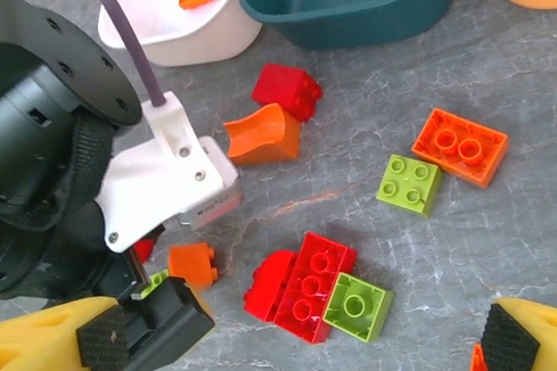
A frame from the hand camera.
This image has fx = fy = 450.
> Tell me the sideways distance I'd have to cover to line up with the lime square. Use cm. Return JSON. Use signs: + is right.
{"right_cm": 6.8}
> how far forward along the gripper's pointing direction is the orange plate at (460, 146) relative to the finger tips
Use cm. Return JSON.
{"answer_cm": 17.5}
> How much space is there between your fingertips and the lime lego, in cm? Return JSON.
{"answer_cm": 19.7}
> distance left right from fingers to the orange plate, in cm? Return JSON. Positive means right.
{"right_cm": 9.6}
